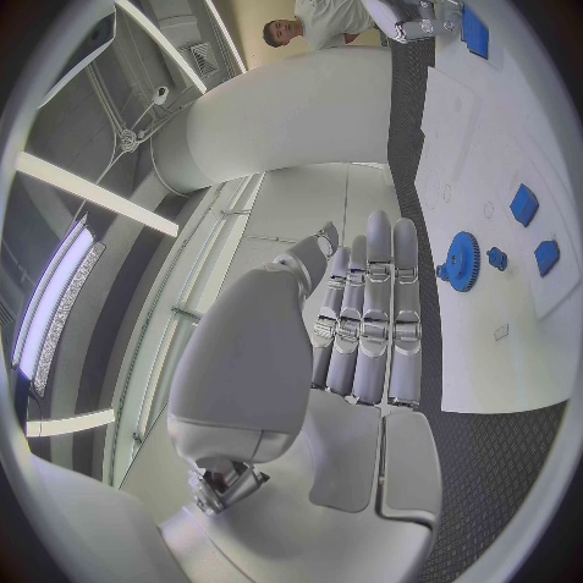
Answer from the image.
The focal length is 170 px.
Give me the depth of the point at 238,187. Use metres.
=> The camera is 2.234 m from the point at 238,187.
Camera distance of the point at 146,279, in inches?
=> Around 49.5 in.
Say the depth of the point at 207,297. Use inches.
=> Roughly 60.1 in.
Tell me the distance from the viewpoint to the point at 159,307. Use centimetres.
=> 130.6 cm, roughly.
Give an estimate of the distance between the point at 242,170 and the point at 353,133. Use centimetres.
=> 101.5 cm or so.
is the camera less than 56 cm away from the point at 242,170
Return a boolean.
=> False
